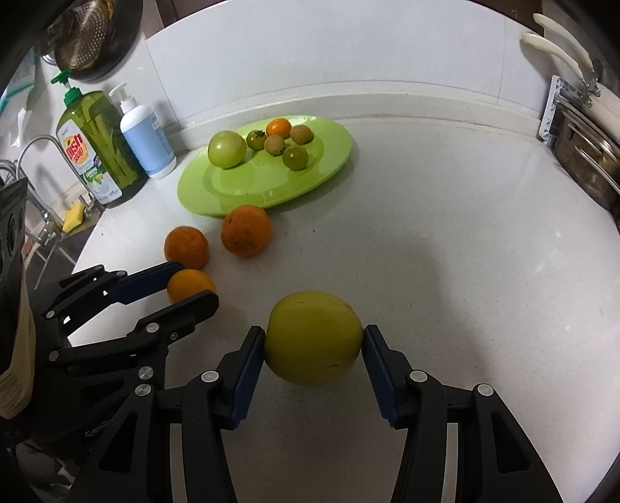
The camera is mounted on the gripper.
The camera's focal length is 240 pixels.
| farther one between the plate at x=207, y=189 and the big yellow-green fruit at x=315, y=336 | the plate |
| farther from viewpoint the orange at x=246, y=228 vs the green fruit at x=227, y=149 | the green fruit |
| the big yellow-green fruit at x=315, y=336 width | 44mm |
